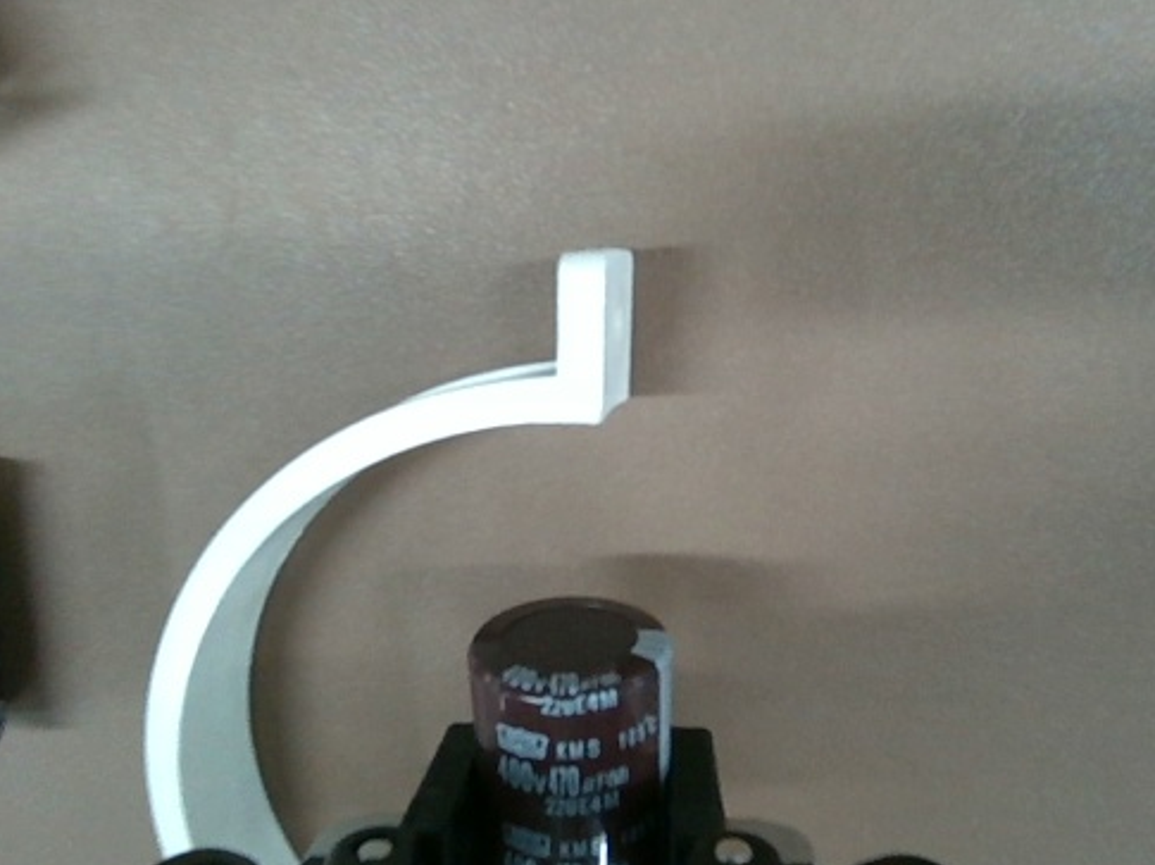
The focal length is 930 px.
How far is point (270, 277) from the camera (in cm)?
16.4
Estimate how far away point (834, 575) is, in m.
0.167
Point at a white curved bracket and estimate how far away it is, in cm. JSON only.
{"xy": [217, 680], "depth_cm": 17.2}
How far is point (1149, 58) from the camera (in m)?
0.138
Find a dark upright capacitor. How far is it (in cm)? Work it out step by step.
Pixel: (570, 778)
Edge pixels: (494, 783), (668, 772)
Size in pixels = √((668 - 494)² + (783 - 772)²) = 174 px
True size ≈ 2.6 cm
Depth = focal length · true size / size in pixels = 930 · 2.6 / 174 = 13.9 cm
